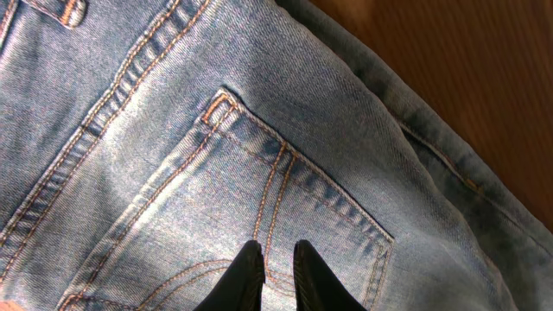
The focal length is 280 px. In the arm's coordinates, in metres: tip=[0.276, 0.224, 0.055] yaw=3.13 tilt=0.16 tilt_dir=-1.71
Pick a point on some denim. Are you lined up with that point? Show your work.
Denim: pixel (213, 128)
Going straight down, the gripper lands at: (275, 214)
Gap right in the image ≈ -0.023 m
Gap up in the image ≈ 0.039 m
Image right, in the arm's axes = (cos(yaw), sin(yaw)) = (cos(3.13), sin(3.13)) = (-1.000, 0.012)
Image up, in the arm's axes = (-sin(yaw), cos(yaw)) = (-0.012, -1.000)
Move = gap right × image right + gap up × image up = -0.023 × (-1.000, 0.012) + 0.039 × (-0.012, -1.000) = (0.023, -0.039) m
New position = tip + move = (0.276, 0.224) + (0.023, -0.039) = (0.299, 0.185) m
Length of the move = √(0.023² + (-0.039)²) = 0.045 m
Lined up (within 0.02 m)? 0.045 ≥ 0.02, so no
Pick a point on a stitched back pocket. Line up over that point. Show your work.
Stitched back pocket: pixel (235, 190)
Going straight down, the gripper lands at: (275, 214)
Gap right in the image ≈ -0.017 m
Gap up in the image ≈ 0.011 m
Image right, in the arm's axes = (cos(yaw), sin(yaw)) = (cos(3.13), sin(3.13)) = (-1.000, 0.012)
Image up, in the arm's axes = (-sin(yaw), cos(yaw)) = (-0.012, -1.000)
Move = gap right × image right + gap up × image up = -0.017 × (-1.000, 0.012) + 0.011 × (-0.012, -1.000) = (0.017, -0.011) m
New position = tip + move = (0.276, 0.224) + (0.017, -0.011) = (0.293, 0.213) m
Length of the move = √(0.017² + (-0.011)²) = 0.02025 m
Lined up before moving (within 0.02 m)? 0.02025 ≥ 0.02, so no
